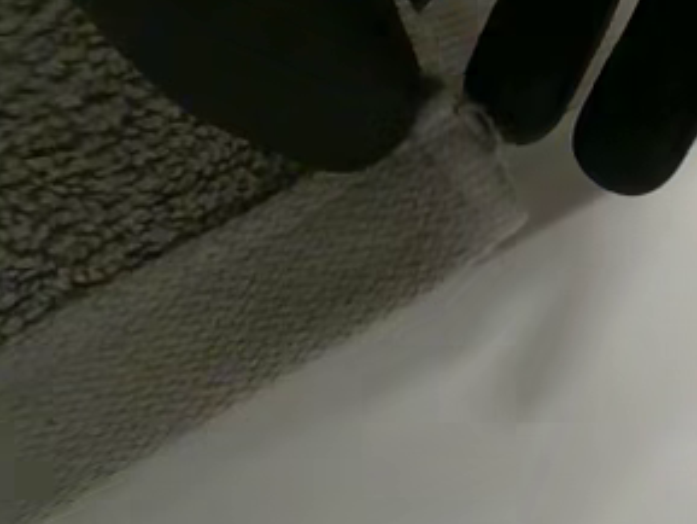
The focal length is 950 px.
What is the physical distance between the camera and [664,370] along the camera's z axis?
0.994 feet

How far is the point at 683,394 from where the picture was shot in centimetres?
30.5

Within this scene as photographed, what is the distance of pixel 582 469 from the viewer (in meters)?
0.29

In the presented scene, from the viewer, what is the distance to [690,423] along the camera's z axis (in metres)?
0.30
